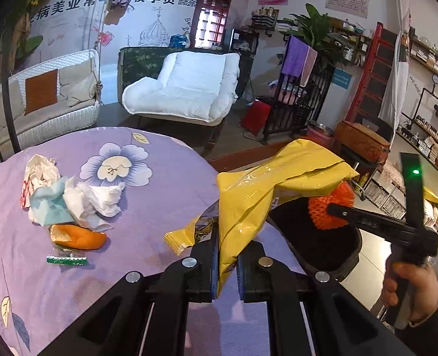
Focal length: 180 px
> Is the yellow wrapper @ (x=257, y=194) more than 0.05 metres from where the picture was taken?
Yes.
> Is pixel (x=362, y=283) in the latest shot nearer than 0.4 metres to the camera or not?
No.
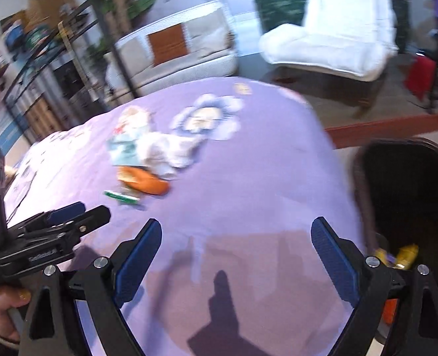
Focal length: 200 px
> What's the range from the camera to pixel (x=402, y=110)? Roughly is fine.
0.80 metres.
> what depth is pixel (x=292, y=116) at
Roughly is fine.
0.27 metres.
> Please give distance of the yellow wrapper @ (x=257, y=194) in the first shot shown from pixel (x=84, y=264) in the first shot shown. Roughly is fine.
0.21 metres.
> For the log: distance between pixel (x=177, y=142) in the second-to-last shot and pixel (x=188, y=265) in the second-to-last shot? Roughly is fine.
0.34 metres.
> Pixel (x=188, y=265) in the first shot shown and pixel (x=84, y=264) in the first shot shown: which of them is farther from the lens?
Pixel (x=84, y=264) in the first shot shown.
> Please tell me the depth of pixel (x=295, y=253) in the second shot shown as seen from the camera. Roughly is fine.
0.15 metres.
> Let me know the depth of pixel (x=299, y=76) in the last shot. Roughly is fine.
1.30 metres.
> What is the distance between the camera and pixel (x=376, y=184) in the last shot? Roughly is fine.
0.28 metres.
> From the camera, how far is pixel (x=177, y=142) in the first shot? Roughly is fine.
0.38 metres.
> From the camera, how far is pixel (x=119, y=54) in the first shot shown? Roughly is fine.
1.64 metres.
